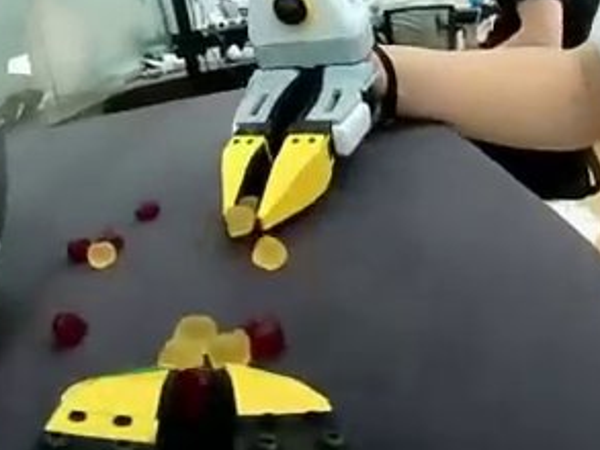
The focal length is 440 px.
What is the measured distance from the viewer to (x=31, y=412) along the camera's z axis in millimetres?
116

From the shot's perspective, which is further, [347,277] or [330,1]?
[330,1]

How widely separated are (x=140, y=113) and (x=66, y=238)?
1.598ft

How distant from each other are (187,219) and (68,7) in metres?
1.235

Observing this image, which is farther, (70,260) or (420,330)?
(70,260)

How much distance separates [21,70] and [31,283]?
93.4 cm

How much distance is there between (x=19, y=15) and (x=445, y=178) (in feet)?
3.504

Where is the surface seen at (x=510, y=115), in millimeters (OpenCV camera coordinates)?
(188, -86, 335)

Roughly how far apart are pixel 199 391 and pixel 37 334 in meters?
0.091

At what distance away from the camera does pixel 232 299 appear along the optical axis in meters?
0.176

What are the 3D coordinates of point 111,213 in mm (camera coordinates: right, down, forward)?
(-130, -7, 280)

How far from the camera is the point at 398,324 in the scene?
151 millimetres

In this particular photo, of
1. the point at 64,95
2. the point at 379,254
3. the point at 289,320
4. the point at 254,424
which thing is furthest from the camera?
the point at 64,95

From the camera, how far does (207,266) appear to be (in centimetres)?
20.3

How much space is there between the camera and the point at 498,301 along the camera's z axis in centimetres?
15.2

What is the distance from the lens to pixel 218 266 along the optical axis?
0.202m

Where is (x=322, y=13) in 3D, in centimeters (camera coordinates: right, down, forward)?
(1.9, -12.6, 24.1)

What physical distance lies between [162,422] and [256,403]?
0.021 metres

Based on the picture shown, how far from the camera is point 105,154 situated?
1.481ft

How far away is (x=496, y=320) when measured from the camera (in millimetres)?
143

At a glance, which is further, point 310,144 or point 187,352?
point 310,144

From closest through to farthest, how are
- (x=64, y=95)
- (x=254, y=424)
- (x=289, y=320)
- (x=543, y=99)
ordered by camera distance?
(x=254, y=424) < (x=289, y=320) < (x=543, y=99) < (x=64, y=95)

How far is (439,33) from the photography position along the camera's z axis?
2.254m
